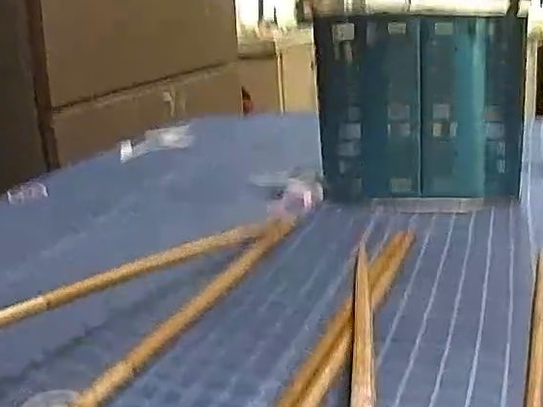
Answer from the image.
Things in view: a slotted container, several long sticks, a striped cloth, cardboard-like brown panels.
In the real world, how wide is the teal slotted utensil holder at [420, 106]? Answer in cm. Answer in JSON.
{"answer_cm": 14.5}

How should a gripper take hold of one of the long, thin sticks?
Grip across its narrow width

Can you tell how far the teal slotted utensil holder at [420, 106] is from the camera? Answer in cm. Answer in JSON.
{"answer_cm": 38.6}

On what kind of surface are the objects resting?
A blue striped cloth

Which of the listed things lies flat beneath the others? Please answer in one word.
Cloth

